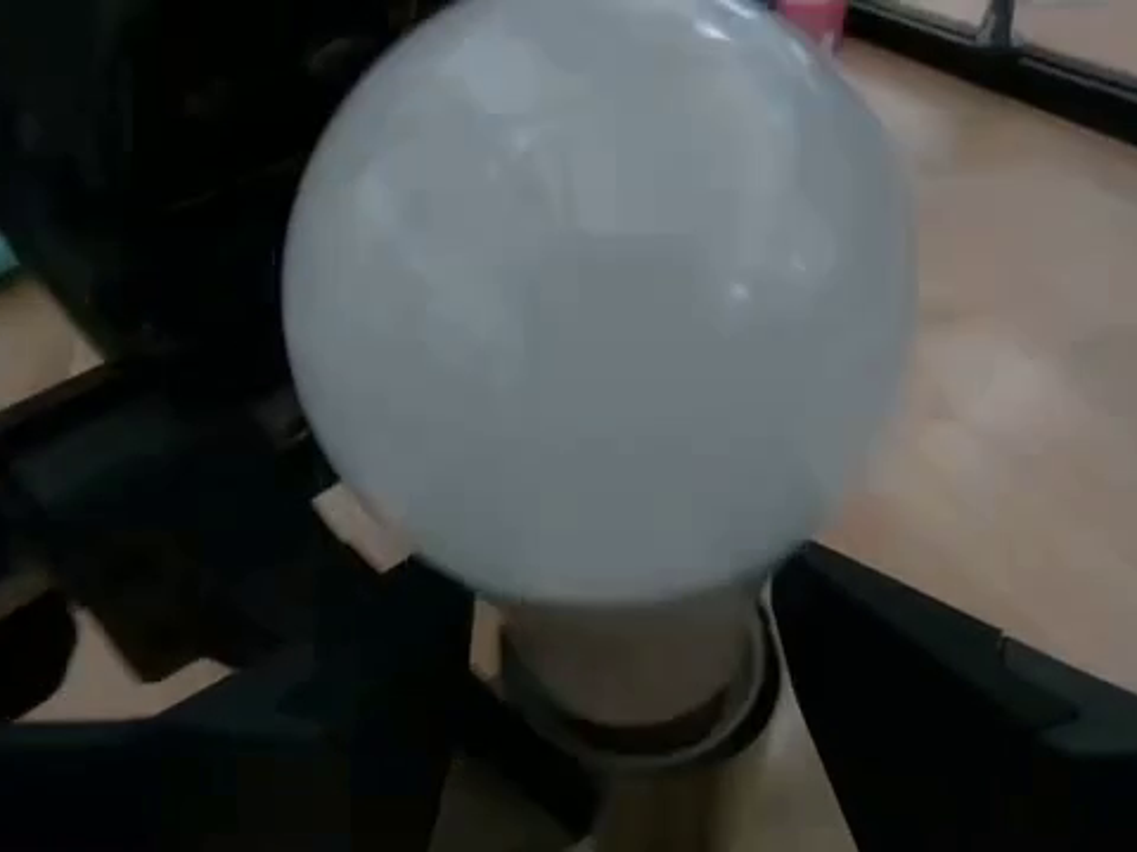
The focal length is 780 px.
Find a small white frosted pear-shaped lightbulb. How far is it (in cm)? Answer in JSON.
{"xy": [600, 332], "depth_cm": 6.3}
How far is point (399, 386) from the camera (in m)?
0.067
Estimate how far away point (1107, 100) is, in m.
0.387
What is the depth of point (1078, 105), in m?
0.399
